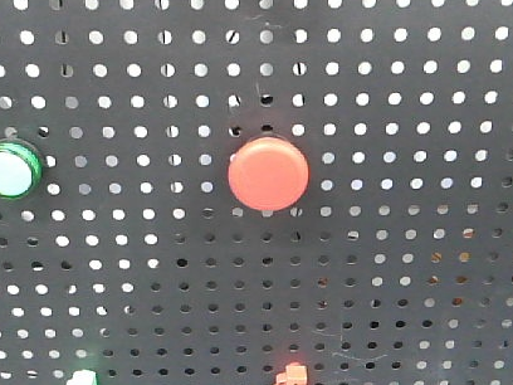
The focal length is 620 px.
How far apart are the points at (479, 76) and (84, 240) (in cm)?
22.2
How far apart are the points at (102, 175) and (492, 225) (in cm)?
21.2
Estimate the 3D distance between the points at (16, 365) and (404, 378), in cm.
23.8
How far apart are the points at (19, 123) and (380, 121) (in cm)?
17.9
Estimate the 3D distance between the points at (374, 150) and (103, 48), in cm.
14.1
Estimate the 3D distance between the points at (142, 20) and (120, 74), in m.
0.03
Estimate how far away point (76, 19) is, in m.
0.28
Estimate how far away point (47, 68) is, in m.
0.29
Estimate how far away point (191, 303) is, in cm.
35.7
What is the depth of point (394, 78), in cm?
30.0
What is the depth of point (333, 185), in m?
0.32
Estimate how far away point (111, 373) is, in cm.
37.9
